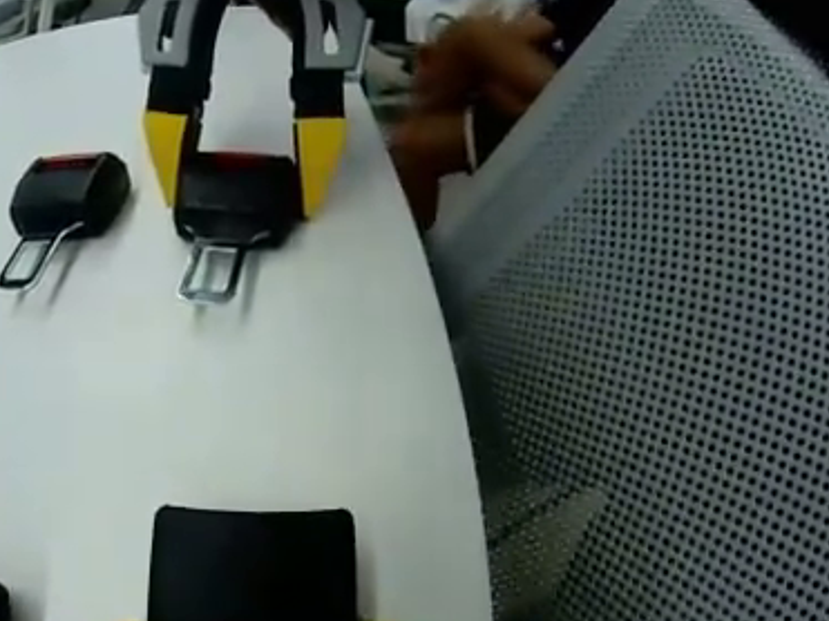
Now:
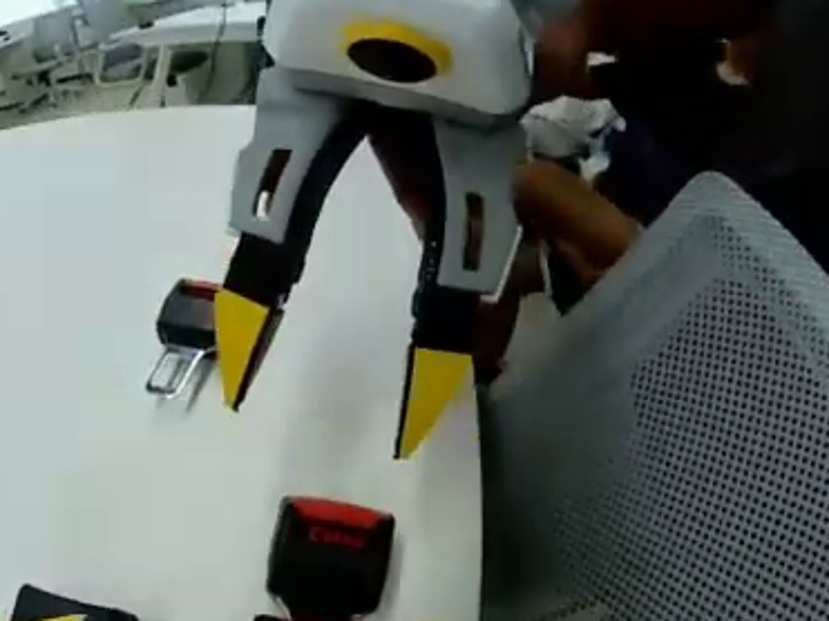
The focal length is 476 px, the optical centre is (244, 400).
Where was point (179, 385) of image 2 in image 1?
[40, 271]
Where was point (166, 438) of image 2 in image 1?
[30, 335]
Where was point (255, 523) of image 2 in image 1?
[150, 423]
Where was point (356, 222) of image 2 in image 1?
[246, 91]
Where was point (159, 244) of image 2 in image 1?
[25, 147]
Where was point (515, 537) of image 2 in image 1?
[495, 401]
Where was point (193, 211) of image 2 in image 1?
[63, 110]
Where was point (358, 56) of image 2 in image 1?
moved
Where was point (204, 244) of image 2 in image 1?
[74, 136]
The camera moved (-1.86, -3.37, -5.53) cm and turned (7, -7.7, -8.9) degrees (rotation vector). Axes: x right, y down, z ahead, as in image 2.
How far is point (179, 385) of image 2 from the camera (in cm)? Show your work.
In image 1: (40, 271)
Lens distortion: too large to triangulate
Estimated depth ≈ 27.0 cm
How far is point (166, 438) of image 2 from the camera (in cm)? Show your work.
In image 1: (30, 335)
Lens distortion: too large to triangulate
Estimated depth ≈ 25.1 cm
